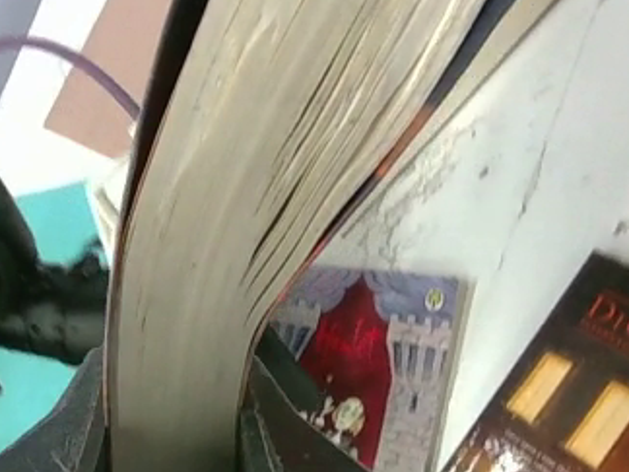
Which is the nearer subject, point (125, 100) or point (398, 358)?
point (398, 358)

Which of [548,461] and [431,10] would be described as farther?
[548,461]

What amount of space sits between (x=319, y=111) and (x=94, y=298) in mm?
336

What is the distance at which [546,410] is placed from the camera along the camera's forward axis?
0.400 m

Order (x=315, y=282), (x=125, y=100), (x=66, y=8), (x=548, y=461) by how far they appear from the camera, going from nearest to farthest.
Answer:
(x=548, y=461) < (x=315, y=282) < (x=125, y=100) < (x=66, y=8)

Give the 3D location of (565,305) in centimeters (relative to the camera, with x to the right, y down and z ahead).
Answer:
(12.8, 3.7, 41.7)

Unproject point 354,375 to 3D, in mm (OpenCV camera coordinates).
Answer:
(23, 85, 470)

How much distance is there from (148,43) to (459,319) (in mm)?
391

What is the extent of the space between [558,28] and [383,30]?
0.427 m

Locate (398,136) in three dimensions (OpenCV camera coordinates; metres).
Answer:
(0.011, -0.013, 0.102)

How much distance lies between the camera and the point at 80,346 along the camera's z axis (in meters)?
0.401

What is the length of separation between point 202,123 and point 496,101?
42.3cm

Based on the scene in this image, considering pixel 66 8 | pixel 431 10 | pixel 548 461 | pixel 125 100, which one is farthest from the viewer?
pixel 66 8

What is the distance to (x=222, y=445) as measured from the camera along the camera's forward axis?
108 millimetres

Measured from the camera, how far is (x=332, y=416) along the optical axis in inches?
18.43

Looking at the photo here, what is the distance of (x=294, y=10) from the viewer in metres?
0.089

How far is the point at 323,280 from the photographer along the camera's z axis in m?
0.504

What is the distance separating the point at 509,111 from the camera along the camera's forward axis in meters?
0.483

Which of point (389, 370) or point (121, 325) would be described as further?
point (389, 370)

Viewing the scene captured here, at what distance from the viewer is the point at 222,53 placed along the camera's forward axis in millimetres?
89

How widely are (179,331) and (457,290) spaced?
0.365 m

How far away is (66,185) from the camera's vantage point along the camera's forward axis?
0.679 meters

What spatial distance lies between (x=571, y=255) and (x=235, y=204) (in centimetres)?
37.1
